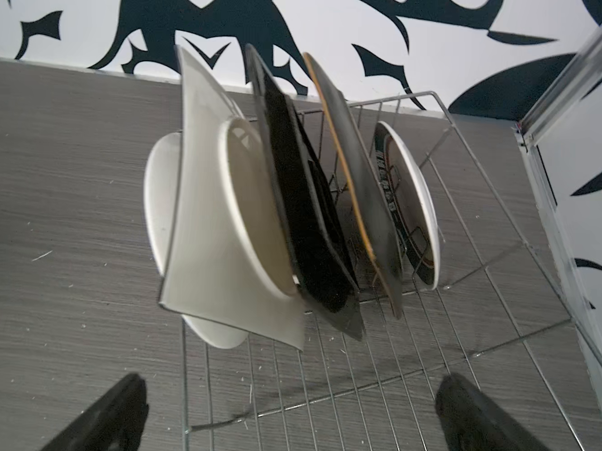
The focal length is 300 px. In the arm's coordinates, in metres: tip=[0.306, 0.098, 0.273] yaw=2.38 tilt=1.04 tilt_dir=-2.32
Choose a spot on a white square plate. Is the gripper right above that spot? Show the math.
White square plate: pixel (218, 241)
Where the gripper would land: (294, 413)
Offset right in the picture ≈ -0.046 m
Offset up in the picture ≈ 0.080 m
Picture right, in the arm's axes = (cos(yaw), sin(yaw)) = (cos(2.38), sin(2.38)) = (-0.724, 0.690)
Picture up, in the arm's axes = (-sin(yaw), cos(yaw)) = (-0.690, -0.724)
Move = offset right * picture right + offset up * picture up = -0.046 * (-0.724, 0.690) + 0.080 * (-0.690, -0.724) = (-0.022, -0.090) m
Goal = tip + move = (0.306, 0.098) + (-0.022, -0.090) = (0.284, 0.008) m
Length of the move = sqrt((-0.022)^2 + (-0.090)^2) = 0.093 m
Lined up (within 0.02 m)? 0.093 >= 0.02, so no
